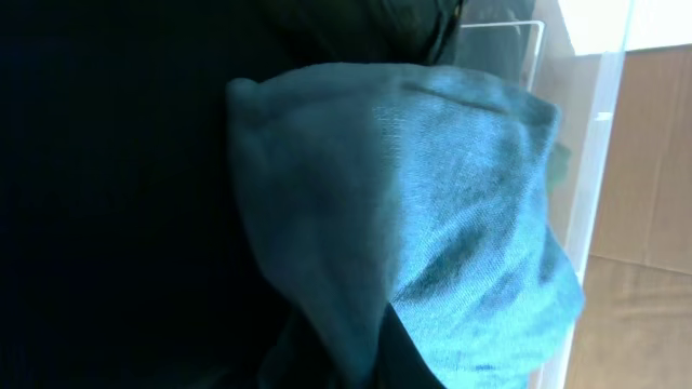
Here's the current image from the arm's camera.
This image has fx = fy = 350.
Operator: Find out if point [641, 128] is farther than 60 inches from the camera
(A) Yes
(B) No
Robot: B
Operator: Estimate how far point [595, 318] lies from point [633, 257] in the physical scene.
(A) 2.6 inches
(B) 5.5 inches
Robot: B
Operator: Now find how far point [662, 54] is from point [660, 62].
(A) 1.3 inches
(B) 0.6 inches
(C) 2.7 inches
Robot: B
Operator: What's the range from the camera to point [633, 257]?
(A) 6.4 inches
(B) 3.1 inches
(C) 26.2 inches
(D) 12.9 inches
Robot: C
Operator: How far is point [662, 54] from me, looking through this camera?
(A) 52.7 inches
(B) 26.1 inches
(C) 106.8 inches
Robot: B
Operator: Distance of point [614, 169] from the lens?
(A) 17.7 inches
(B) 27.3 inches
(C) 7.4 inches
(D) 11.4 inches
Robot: B
